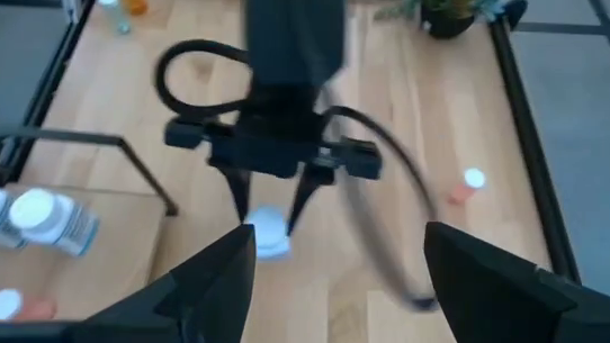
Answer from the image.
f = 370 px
Relative to the camera, what is the 3D location of the white medicine bottle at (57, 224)? Give three values in cm along the axes x right, y down, z forward. Answer: (-24.7, 4.6, 35.6)
